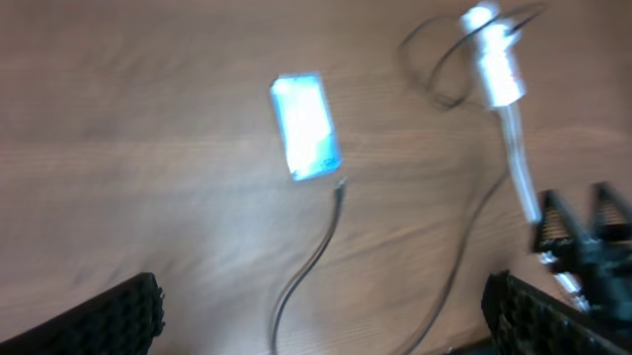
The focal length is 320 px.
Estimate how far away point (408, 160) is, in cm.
55.1
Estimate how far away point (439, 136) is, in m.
0.583
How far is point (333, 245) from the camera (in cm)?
48.1
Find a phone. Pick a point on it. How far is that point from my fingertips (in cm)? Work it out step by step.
Where the fingertips would meet: pixel (313, 291), depth ~ 9.5 cm
Phone: pixel (297, 89), depth ~ 49.9 cm
Ahead = object depth - fingertip depth = 49.9 - 9.5 = 40.4 cm
Right of the fingertips ~ -2.9 cm
Down from the fingertips ~ -17.2 cm
Total distance = sqrt(ahead**2 + right**2 + down**2) = sqrt(40.4**2 + (-2.9)**2 + (-17.2)**2) = 44.0 cm
